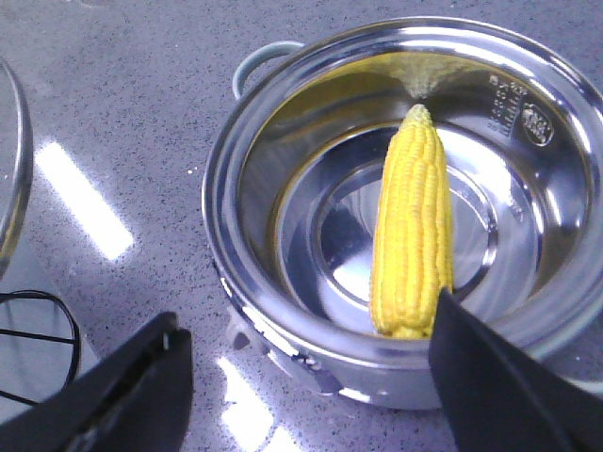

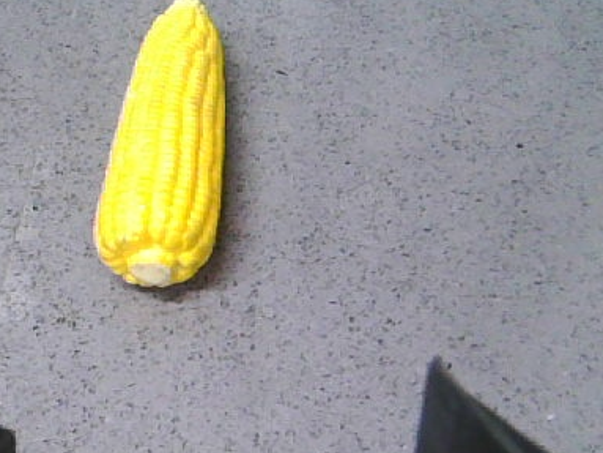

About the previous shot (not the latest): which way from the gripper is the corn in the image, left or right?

right

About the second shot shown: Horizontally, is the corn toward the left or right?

left

